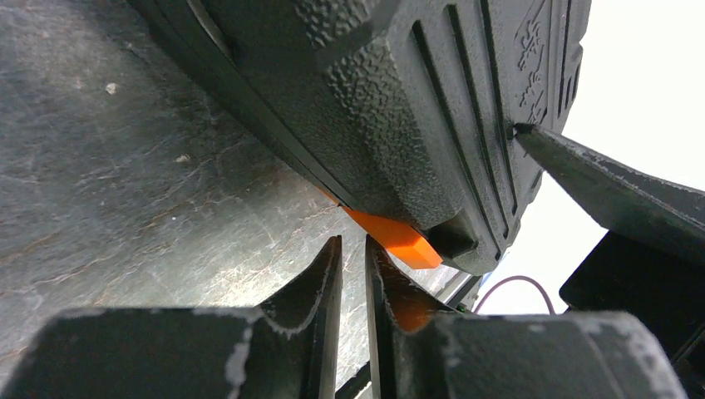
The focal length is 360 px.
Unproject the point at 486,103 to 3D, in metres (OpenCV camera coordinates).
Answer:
(0.039, -0.030, 0.110)

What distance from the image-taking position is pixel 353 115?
0.238ft

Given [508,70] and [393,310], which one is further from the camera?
[508,70]

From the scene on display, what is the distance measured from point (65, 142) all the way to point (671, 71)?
2.143ft

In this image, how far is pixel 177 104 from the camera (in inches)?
3.90

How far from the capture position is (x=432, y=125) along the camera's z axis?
0.298ft

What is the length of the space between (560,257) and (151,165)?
2.274 ft

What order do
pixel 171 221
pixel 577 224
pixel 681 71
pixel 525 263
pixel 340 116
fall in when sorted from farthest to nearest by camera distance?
pixel 525 263 → pixel 577 224 → pixel 681 71 → pixel 171 221 → pixel 340 116

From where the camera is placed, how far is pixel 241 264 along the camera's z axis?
0.463 ft

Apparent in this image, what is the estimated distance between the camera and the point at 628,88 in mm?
512

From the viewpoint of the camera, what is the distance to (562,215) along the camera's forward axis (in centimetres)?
61.8

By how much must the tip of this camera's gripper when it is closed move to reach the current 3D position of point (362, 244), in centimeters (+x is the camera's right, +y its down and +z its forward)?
(0.4, 0.7, 6.4)

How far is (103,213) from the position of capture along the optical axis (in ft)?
0.31

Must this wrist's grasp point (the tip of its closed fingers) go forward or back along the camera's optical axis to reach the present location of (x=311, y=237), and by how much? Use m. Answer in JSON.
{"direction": "forward", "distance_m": 0.022}

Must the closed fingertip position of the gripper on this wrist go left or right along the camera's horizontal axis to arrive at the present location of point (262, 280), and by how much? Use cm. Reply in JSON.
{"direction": "left", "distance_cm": 3.9}

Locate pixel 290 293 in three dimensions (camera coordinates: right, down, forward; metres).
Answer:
(-0.017, 0.023, 0.088)

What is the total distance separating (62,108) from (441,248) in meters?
0.13

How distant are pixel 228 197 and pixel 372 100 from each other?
0.07m

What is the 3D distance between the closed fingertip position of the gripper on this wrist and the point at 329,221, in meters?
0.03

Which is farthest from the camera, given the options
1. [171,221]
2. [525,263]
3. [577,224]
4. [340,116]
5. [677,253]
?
[525,263]

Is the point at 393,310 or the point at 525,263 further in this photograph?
the point at 525,263

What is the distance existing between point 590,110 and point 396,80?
59.9 centimetres

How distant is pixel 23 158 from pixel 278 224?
8.5 centimetres

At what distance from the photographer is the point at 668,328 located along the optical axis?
132 millimetres

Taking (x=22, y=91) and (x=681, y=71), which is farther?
(x=681, y=71)

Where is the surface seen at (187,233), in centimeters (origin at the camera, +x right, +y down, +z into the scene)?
(-5.5, 1.0, 11.6)

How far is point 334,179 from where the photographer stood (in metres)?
0.10
